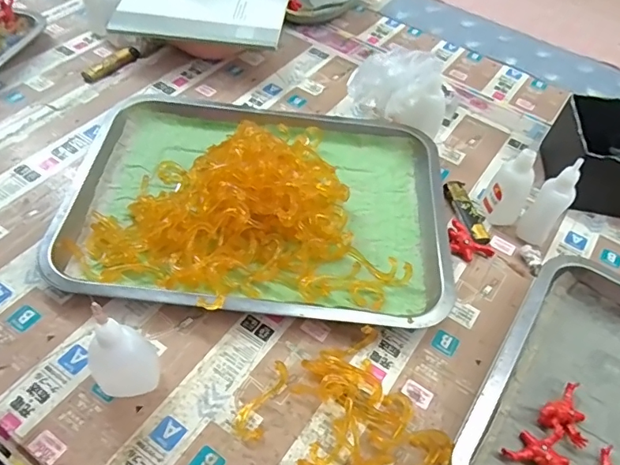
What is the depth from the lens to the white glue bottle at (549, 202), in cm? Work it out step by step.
Opposite edges: (582, 158), (524, 242)
Real span across the line of sight ≈ 9.5 cm
Span in pixels = √((582 - 524)² + (242 - 158)²) = 102 px
Focal length ≈ 470 px
Distance from the camera = focal length · real span / span in pixels = 470 · 9.5 / 102 = 43.8 cm
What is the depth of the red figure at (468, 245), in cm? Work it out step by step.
Opposite edges: (450, 221), (494, 255)
Real span across the line of sight ≈ 5.3 cm
Span in pixels = √((494 - 450)² + (255 - 221)²) = 56 px
Distance from the camera = focal length · real span / span in pixels = 470 · 5.3 / 56 = 44.5 cm
